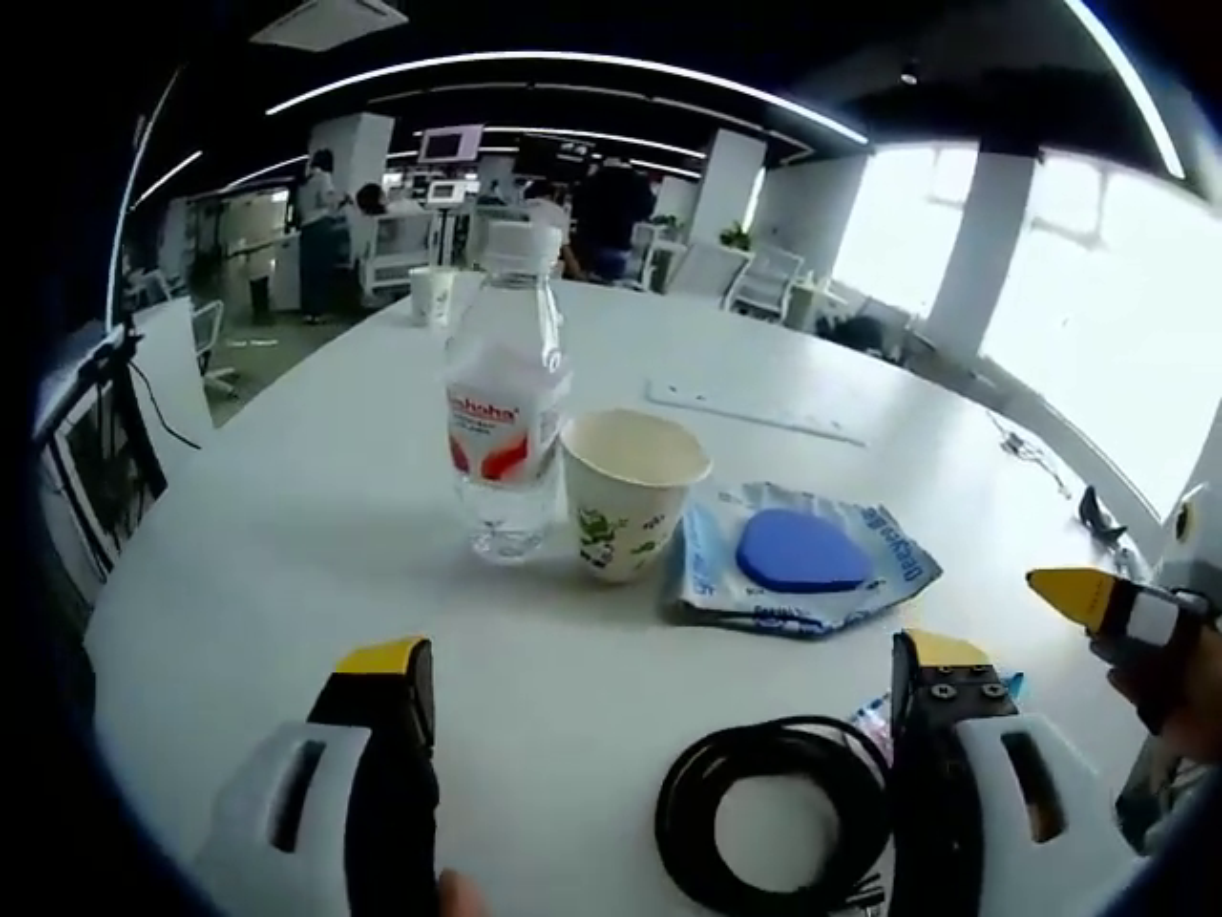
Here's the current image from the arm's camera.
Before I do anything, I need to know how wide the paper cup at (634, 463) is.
About 6.1 cm
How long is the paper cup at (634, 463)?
About 8.7 cm
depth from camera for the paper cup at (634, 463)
About 23.5 cm
